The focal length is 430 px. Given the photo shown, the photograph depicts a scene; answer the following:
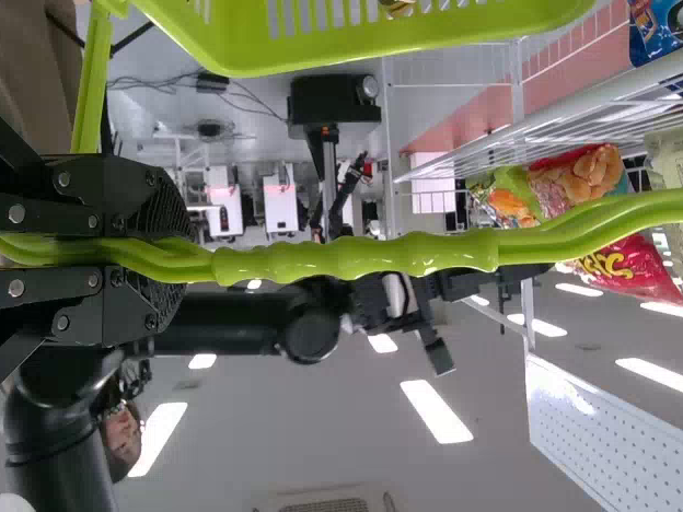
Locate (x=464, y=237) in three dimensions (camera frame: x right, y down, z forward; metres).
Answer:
(0.038, -0.006, 0.132)

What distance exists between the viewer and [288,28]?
331 mm

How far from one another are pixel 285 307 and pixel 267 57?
25.1 centimetres

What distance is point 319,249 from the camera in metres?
0.140

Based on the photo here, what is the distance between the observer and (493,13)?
1.038 feet

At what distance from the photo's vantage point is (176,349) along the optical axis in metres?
0.456

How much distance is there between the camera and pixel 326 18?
0.326 metres

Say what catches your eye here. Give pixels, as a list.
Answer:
- basket handle (360, 257)

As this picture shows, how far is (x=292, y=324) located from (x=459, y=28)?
31.3cm

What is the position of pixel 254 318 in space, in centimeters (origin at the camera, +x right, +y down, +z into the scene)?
(-9.4, 6.8, 46.5)

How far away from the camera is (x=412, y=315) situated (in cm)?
46.6

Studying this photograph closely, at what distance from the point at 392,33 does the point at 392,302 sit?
261 millimetres

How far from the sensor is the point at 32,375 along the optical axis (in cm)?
38.0

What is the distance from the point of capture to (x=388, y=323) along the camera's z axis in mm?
471
